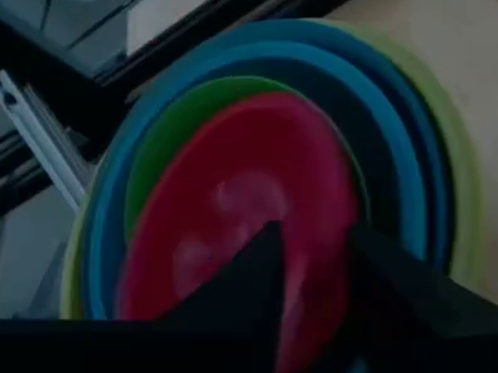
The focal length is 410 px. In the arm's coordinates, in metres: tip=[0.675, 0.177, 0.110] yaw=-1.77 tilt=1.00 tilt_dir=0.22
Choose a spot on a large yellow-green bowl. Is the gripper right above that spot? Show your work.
Large yellow-green bowl: pixel (468, 195)
Spot straight below the gripper: (314, 235)
Error right in the picture ≈ 0.037 m
Error up in the picture ≈ 0.013 m
Picture right, in the arm's axes = (cos(yaw), sin(yaw)) = (cos(-1.77), sin(-1.77)) = (-0.198, -0.980)
Picture up, in the arm's axes = (-sin(yaw), cos(yaw)) = (0.980, -0.198)
Move = error right × picture right + error up × picture up = 0.037 × (-0.198, -0.980) + 0.013 × (0.980, -0.198) = (0.005, -0.039) m
Goal = tip + move = (0.675, 0.177) + (0.005, -0.039) = (0.680, 0.138) m
Distance to move = √(0.005² + (-0.039)²) = 0.039 m
Lined up (within 0.02 m)? 0.039 ≥ 0.02, so no
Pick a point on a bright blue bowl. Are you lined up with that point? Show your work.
Bright blue bowl: pixel (297, 65)
Spot straight below the gripper: (314, 235)
Error right in the picture ≈ -0.010 m
Error up in the picture ≈ 0.076 m
Picture right, in the arm's axes = (cos(yaw), sin(yaw)) = (cos(-1.77), sin(-1.77)) = (-0.198, -0.980)
Picture up, in the arm's axes = (-sin(yaw), cos(yaw)) = (0.980, -0.198)
Move = error right × picture right + error up × picture up = -0.010 × (-0.198, -0.980) + 0.076 × (0.980, -0.198) = (0.076, -0.005) m
Goal = tip + move = (0.675, 0.177) + (0.076, -0.005) = (0.751, 0.172) m
Distance to move = √(0.076² + (-0.005)²) = 0.076 m
Lined up (within 0.02 m)? 0.076 ≥ 0.02, so no
